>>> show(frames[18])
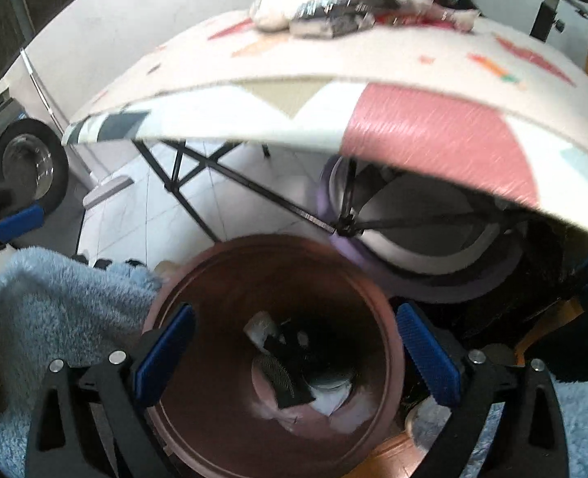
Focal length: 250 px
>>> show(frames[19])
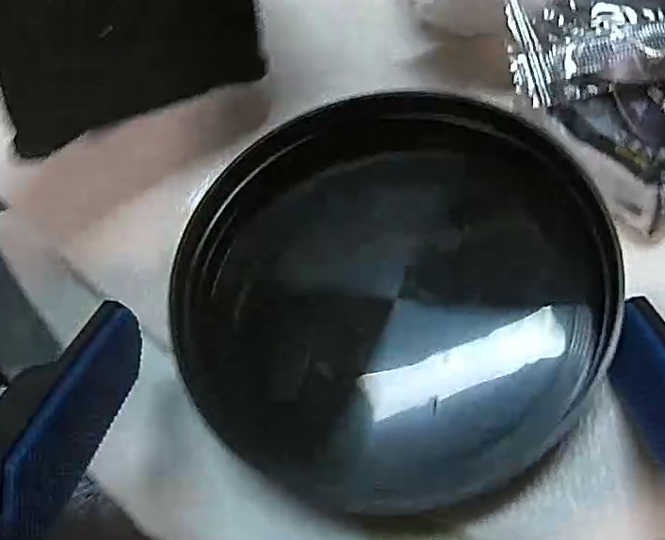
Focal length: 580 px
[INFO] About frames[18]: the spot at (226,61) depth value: 16.6 centimetres
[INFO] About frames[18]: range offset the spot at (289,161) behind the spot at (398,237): 45.6 centimetres
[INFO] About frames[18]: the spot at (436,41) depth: 12.9 centimetres
